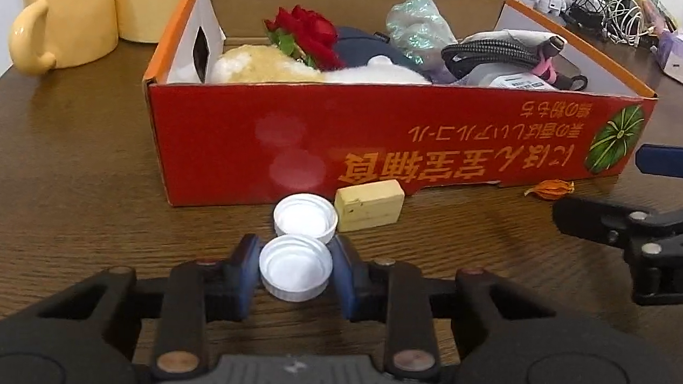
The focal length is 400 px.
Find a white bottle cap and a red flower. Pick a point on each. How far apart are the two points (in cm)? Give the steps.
White bottle cap: at (295, 267), depth ~ 14.3 cm
Red flower: at (308, 35), depth ~ 23.6 cm
Difference across the image ~ 11.1 cm
Depth difference = 23.6 - 14.3 = 9.3 cm
Total distance = sqrt(difference across the image**2 + depth difference**2) = sqrt(11.1**2 + 9.3**2) = 14.5 cm
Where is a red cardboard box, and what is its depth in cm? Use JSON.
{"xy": [407, 140], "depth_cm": 18.8}
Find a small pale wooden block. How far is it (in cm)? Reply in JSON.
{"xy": [368, 204], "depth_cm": 18.4}
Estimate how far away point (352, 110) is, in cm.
17.3
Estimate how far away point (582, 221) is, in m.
0.14
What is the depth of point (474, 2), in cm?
37.9
